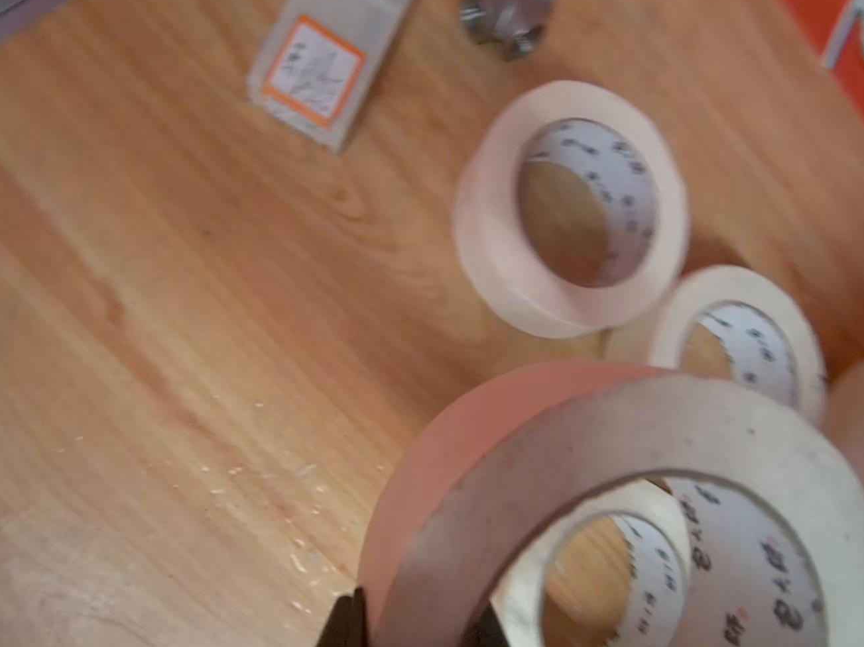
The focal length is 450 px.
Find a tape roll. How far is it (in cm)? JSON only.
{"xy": [571, 122], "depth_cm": 22.5}
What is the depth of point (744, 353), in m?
0.264
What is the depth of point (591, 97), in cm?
22.6
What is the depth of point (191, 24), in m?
0.213
